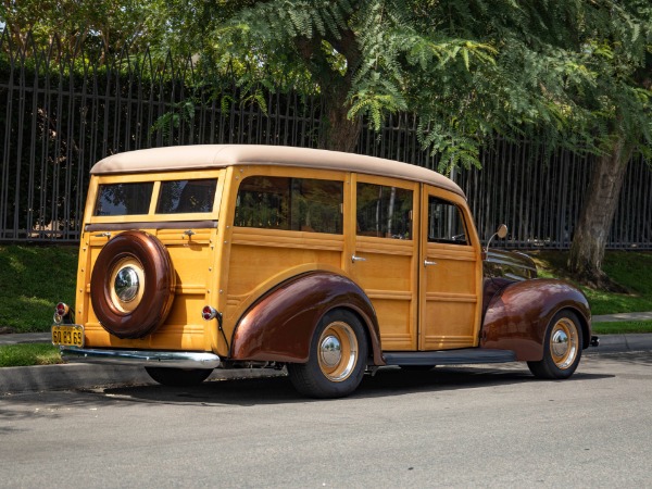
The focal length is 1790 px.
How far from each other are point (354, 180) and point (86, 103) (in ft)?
31.6

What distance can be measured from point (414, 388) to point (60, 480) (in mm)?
7685

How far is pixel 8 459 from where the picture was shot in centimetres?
992

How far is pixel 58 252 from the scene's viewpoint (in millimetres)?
23645

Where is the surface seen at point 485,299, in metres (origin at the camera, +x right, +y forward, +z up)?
(1.52, 17.15, -0.53)

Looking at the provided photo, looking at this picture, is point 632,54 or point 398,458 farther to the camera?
point 632,54

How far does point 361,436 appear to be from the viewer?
11.4 meters

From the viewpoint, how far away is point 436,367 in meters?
19.7

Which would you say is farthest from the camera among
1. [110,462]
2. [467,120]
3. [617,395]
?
[467,120]

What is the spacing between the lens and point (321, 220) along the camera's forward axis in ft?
48.5

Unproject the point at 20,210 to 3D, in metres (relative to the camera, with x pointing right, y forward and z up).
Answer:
(-3.98, 23.31, 0.45)

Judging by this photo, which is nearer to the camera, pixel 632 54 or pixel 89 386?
pixel 89 386

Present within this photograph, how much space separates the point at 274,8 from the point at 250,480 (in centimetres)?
1164

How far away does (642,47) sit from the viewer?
22454mm

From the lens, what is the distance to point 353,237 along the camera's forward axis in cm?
1506

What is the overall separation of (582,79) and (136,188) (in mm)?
7519

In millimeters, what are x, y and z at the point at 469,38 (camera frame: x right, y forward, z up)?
(1575, 19609, 2253)

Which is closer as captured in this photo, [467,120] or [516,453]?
[516,453]

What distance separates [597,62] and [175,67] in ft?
24.7

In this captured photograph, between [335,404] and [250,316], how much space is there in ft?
3.20

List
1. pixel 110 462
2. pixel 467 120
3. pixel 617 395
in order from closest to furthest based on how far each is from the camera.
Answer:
pixel 110 462 → pixel 617 395 → pixel 467 120

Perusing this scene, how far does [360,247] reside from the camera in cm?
1515

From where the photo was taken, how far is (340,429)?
38.7ft
